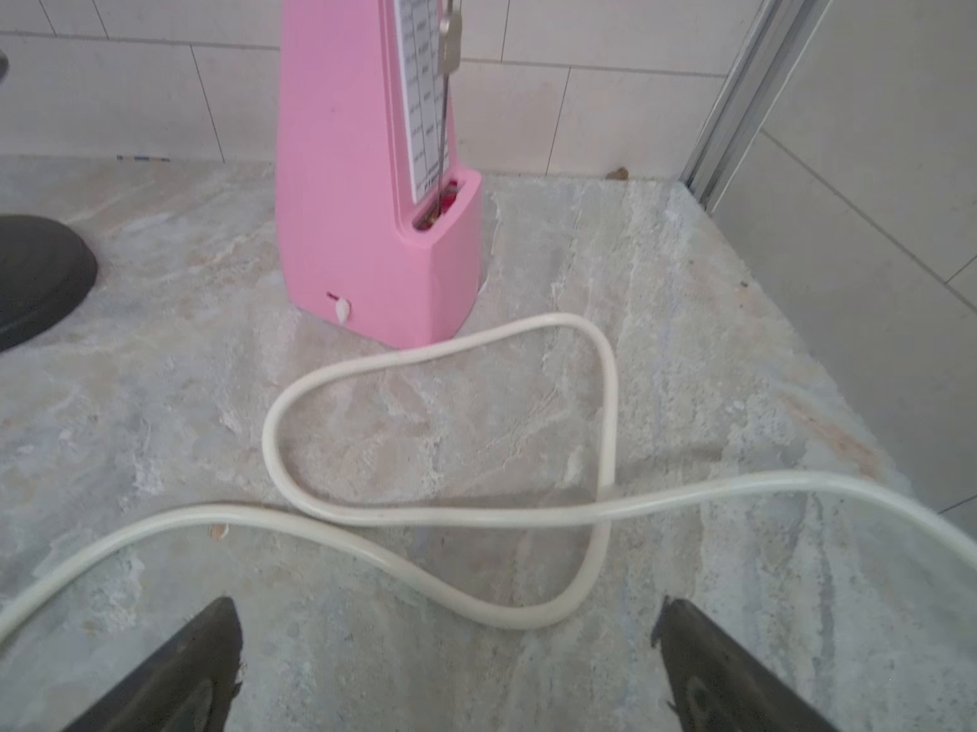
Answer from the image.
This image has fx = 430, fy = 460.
Question: Tell me whether the pink metronome located at (x=377, y=166) is above or below the gripper axis in the wrist view, and how far. Reply in plain English.
Answer: Approximately 7.9cm up.

Question: Looking at this photo, what's the depth of the pink metronome located at (x=377, y=166)? Reply in plain English.
Answer: 19.2cm or so.

Question: side-to-side offset of the pink metronome located at (x=377, y=166) from fingertips
Reply in plain English.
Answer: 3.3cm left to line up with the pink metronome located at (x=377, y=166).

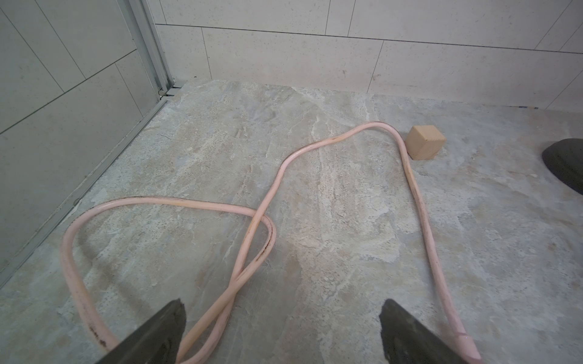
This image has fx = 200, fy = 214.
Question: Tell me whether the wooden cube located at (x=426, y=141) is above or below the gripper axis in the wrist view, and how far. Reply in plain English.
Answer: Approximately 2.8cm up.

Question: Looking at this photo, what's the depth of the wooden cube located at (x=426, y=141)? Reply in plain English.
Answer: 24.1cm or so.

Question: side-to-side offset of the wooden cube located at (x=426, y=141) from fingertips
Reply in plain English.
Answer: 17.0cm right to line up with the wooden cube located at (x=426, y=141).

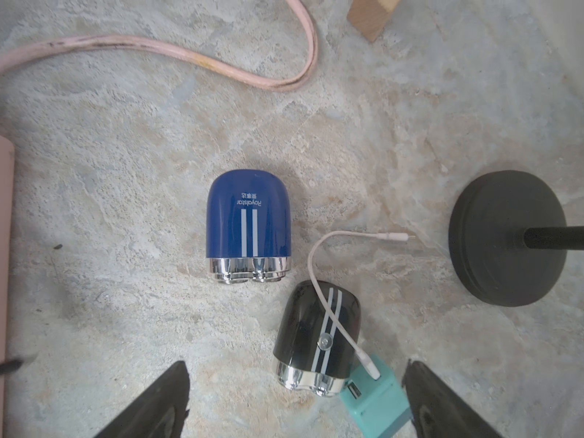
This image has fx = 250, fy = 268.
Question: Tell me whether the teal adapter located at (x=374, y=398) is above or below the gripper axis in the wrist view, and how far. Reply in plain English.
Answer: Approximately 7.9cm down.

Question: Looking at this photo, what's the depth of the black shaver located at (x=317, y=333)? Reply in plain English.
Answer: 16.2cm or so.

Question: side-to-side offset of the teal adapter located at (x=374, y=398) from fingertips
Reply in plain English.
Answer: 5.2cm right to line up with the teal adapter located at (x=374, y=398).

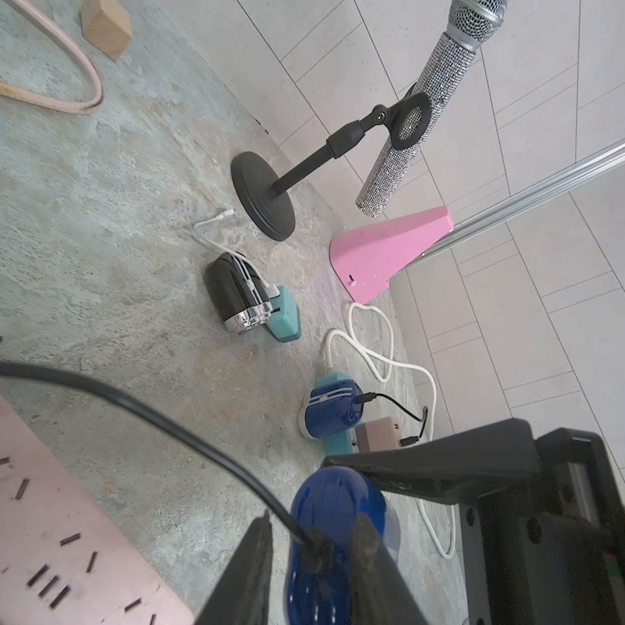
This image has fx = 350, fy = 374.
Question: Tell me whether the microphone located at (x=417, y=108) is above or below the gripper axis in the wrist view, and how far. Reply in plain English.
Answer: Approximately 11.6cm up.

Question: Looking at this photo, what's the depth of the black shaver located at (x=233, y=292)? Reply in plain English.
Answer: 31.5cm or so.

Question: side-to-side offset of the blue electric shaver located at (x=336, y=504) from fingertips
Reply in plain English.
Answer: 0.8cm right to line up with the blue electric shaver located at (x=336, y=504).

